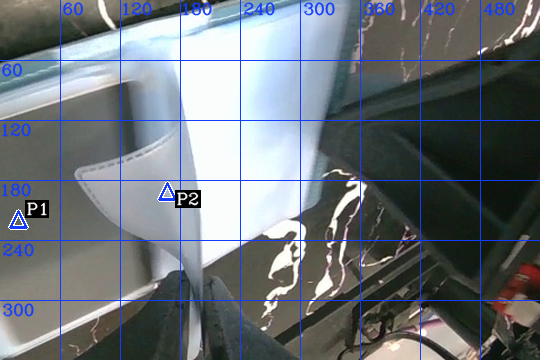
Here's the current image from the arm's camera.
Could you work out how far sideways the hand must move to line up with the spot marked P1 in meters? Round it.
0.05 m to the left
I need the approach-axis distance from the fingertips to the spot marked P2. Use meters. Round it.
0.03 m
